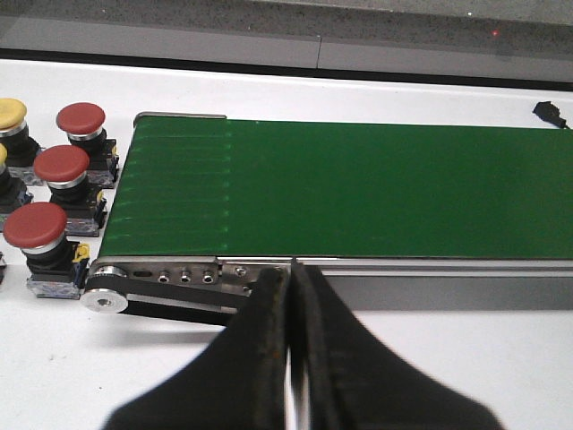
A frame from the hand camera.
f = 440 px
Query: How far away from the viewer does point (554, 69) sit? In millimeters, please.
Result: 586
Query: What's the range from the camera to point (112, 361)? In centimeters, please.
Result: 30.6
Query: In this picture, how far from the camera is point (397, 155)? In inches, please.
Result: 14.8
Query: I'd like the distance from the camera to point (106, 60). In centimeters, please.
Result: 55.5
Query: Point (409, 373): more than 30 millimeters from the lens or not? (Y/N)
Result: Y
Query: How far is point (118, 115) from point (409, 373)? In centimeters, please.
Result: 48.1
